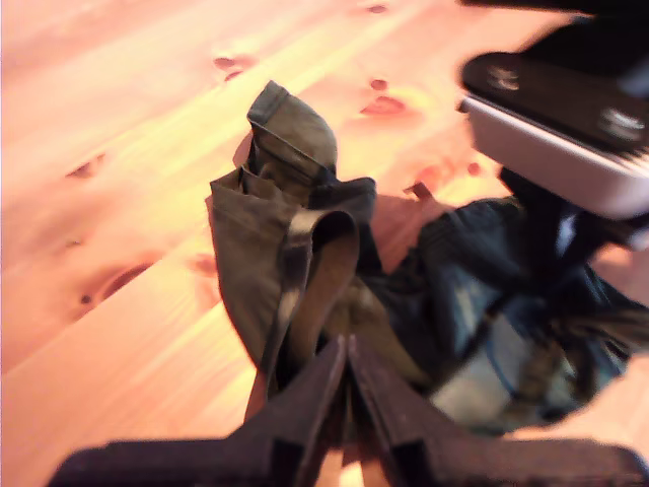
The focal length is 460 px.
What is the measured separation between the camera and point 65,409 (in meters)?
0.24

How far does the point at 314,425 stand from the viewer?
83 mm

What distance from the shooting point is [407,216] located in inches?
12.94

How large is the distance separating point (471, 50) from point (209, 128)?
26.1cm

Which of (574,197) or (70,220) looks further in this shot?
(70,220)

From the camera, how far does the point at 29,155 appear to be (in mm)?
316

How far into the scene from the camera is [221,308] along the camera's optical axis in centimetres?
27.5

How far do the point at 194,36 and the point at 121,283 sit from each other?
24.1 cm

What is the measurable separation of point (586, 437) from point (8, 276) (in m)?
0.35

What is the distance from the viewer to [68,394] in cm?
24.1

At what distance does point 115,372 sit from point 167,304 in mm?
46

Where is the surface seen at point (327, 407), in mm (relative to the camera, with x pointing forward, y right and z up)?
(92, -2, -31)

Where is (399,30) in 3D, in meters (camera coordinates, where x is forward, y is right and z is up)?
(0.441, 0.060, 0.213)

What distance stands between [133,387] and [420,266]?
0.18 m

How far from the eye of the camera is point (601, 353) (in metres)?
0.27

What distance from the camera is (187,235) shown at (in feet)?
0.98

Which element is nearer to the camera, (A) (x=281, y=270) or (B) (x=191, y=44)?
(A) (x=281, y=270)

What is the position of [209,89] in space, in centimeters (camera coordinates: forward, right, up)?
(36.9, -10.2, 13.1)

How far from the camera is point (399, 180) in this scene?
0.34 metres

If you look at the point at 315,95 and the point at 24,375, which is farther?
the point at 315,95

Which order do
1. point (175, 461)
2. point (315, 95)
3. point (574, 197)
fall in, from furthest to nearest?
point (315, 95) → point (574, 197) → point (175, 461)

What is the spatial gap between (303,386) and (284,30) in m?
0.40

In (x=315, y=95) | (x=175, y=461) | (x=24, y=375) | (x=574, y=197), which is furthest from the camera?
(x=315, y=95)
